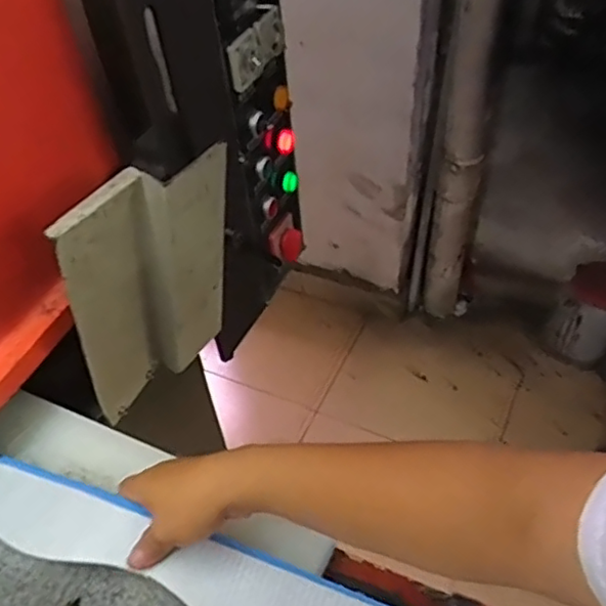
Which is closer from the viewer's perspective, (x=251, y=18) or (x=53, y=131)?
(x=53, y=131)

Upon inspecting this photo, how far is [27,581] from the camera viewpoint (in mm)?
508

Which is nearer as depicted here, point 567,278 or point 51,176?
point 51,176

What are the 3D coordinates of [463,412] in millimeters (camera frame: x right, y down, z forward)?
(457, 314, 1814)

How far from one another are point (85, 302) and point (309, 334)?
1.486 metres

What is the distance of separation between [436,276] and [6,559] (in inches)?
62.51

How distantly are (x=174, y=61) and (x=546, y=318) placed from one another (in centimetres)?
149.6

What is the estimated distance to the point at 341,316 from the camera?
2034mm

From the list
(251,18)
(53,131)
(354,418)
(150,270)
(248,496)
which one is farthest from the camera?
(354,418)

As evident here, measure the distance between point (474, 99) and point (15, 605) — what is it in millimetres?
1335

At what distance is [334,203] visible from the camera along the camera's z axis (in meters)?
1.804

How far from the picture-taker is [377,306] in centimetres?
204.1

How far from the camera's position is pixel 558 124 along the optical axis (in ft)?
5.213

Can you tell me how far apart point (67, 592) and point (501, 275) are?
1.756 m

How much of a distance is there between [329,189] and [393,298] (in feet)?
1.396

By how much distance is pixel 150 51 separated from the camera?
0.586 meters

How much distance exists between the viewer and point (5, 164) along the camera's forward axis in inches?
20.64

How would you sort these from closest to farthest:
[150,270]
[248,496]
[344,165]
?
[248,496] < [150,270] < [344,165]

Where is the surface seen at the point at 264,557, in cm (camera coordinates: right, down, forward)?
(-3.1, 20.3, 49.4)

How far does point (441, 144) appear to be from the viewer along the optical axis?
1.558m

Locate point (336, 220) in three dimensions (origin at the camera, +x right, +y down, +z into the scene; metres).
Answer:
(0.095, -0.236, 1.854)

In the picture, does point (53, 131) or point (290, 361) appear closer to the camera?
point (53, 131)

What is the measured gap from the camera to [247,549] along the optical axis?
498 millimetres
